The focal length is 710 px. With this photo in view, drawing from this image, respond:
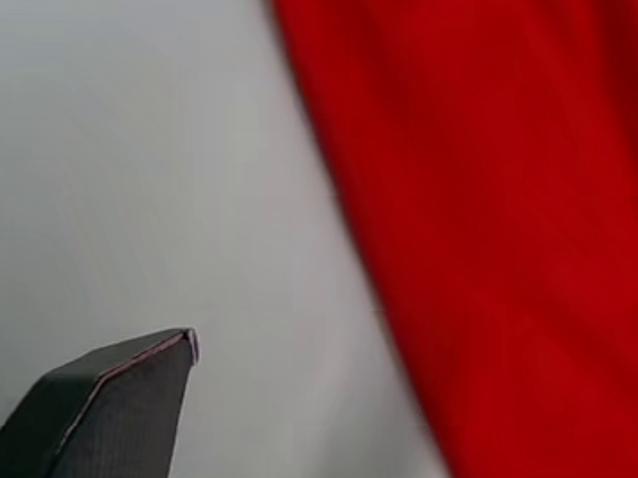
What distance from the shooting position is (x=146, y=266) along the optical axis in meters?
0.141

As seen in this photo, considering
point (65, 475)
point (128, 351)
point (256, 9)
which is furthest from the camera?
point (256, 9)

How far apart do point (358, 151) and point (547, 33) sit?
0.091 metres

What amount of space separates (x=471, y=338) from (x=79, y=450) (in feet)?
0.336

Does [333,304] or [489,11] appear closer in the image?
[333,304]

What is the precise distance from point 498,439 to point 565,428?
17 mm

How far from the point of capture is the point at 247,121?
16.7cm

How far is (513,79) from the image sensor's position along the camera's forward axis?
202mm

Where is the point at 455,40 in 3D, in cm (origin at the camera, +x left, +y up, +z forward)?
(-3.9, 5.6, 20.0)

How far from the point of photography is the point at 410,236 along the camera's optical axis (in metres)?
0.163

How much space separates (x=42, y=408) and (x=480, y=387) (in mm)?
100

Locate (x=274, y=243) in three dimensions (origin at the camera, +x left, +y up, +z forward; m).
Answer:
(0.009, -0.001, 0.152)

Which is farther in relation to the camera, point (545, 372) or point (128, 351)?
point (545, 372)

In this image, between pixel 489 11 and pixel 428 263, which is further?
pixel 489 11

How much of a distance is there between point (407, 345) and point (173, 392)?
6.6cm

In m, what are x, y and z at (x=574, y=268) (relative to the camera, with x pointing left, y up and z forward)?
(-0.065, -0.007, 0.173)

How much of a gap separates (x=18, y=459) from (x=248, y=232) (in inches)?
3.56

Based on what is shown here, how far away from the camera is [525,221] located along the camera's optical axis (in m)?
0.175

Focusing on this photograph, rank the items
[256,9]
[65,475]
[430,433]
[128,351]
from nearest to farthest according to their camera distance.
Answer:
[65,475]
[128,351]
[430,433]
[256,9]

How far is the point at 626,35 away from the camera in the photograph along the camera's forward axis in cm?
23.1

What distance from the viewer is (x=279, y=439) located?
0.131 meters

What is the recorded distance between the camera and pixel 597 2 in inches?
9.36

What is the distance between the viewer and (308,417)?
0.441 ft
